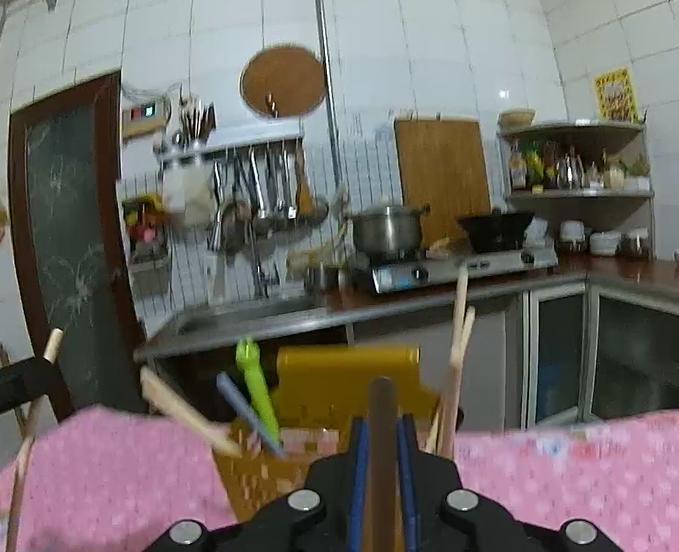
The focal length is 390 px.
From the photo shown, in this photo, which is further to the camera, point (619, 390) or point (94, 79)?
point (94, 79)

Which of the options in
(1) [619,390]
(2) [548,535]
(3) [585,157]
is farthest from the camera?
(3) [585,157]

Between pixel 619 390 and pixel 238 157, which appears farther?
pixel 238 157

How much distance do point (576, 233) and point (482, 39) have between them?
1.114m

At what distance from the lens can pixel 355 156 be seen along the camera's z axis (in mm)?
1594

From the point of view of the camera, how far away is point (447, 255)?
126.7cm

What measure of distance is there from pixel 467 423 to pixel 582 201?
50.58 inches

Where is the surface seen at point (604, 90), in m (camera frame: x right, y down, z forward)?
(1.288, -1.007, 1.463)

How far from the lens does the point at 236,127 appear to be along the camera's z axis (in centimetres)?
149.1

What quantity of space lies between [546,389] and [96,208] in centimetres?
196.8

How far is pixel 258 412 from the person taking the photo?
279 millimetres

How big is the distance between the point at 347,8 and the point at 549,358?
175.3 centimetres

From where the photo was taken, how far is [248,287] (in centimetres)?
156.4

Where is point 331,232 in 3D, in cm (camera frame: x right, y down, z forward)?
(-3.6, -17.9, 159.5)

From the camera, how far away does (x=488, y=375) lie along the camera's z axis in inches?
49.06

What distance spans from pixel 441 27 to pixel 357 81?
0.570 m

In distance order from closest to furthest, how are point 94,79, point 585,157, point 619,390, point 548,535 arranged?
point 548,535 → point 619,390 → point 94,79 → point 585,157

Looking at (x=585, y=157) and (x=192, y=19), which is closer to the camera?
(x=192, y=19)

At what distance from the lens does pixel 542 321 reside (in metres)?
1.194

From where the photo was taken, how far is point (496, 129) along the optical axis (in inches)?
66.99

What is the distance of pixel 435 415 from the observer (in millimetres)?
247

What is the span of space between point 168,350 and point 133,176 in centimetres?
87.6

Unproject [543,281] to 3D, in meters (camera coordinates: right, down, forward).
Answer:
(0.677, 0.002, 1.169)
